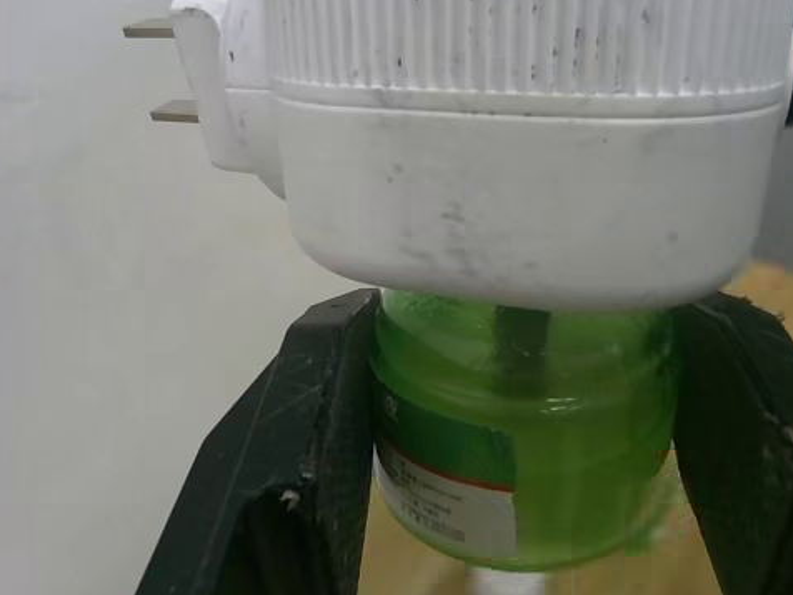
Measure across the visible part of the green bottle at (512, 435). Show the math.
Physical span ≈ 3.6 cm
Opposite edges: (378, 425), (669, 447)
Span in pixels = √((669 - 378)² + (447 - 425)²) = 292 px
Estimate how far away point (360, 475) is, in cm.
7.8
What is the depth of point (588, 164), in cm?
5.3
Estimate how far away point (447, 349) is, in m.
0.075
